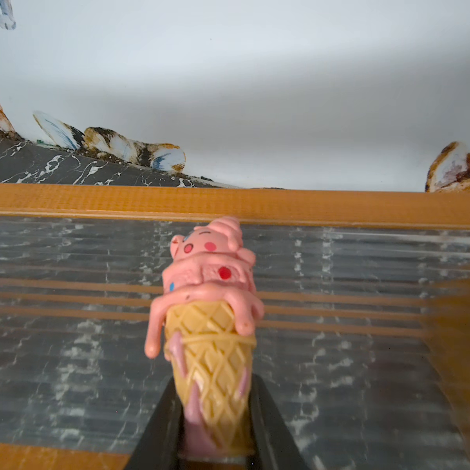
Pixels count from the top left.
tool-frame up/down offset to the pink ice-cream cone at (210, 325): Up: 0.032 meters.
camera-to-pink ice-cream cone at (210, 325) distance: 0.077 meters.
